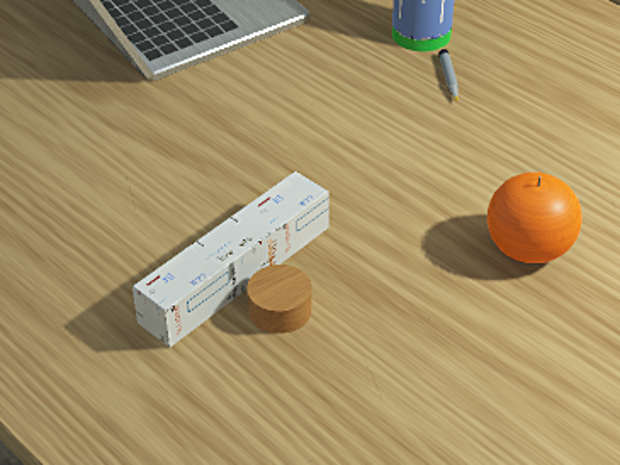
[INFO] Distance (the cylinder at x=279, y=299, the box at x=230, y=258) (cm): 5.5
[INFO] distance from camera to the cylinder at x=279, y=299 (cm): 105.9
[INFO] distance camera to the box at x=230, y=258 (cm): 106.8
[INFO] pixel x=153, y=55 observed depth (cm): 134.1
[INFO] pixel x=525, y=124 vs pixel x=252, y=246 farther: pixel x=525, y=124
